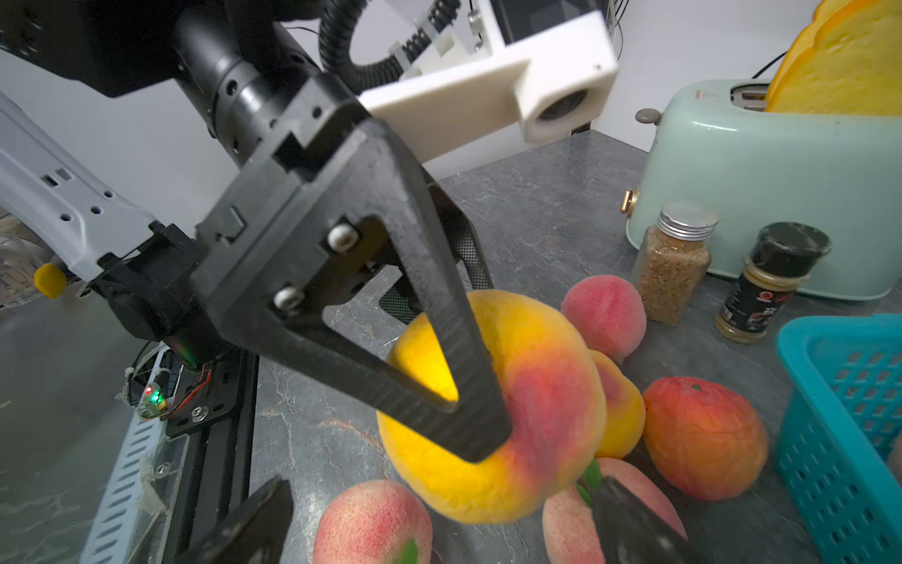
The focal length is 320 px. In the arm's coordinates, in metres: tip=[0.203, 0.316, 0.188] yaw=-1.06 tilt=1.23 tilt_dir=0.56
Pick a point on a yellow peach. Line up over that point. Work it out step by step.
Yellow peach: at (536, 391)
Going straight down, the gripper lands at: (443, 460)
Offset right in the picture ≈ 0.029 m
Offset up in the picture ≈ 0.011 m
Picture right, in the arm's axes = (cos(yaw), sin(yaw)) = (cos(-1.06), sin(-1.06)) = (0.489, -0.872)
Picture up, in the arm's axes = (-sin(yaw), cos(yaw)) = (0.872, 0.489)
Move = offset right · picture right + offset up · picture up = 0.029 · (0.489, -0.872) + 0.011 · (0.872, 0.489) = (0.024, -0.020) m
New position = tip + move = (0.203, 0.316) + (0.024, -0.020) = (0.227, 0.296) m
Length of the move = √(0.024² + (-0.020)²) = 0.031 m
Lined up before moving (within 0.02 m)? 0.031 ≥ 0.02, so no
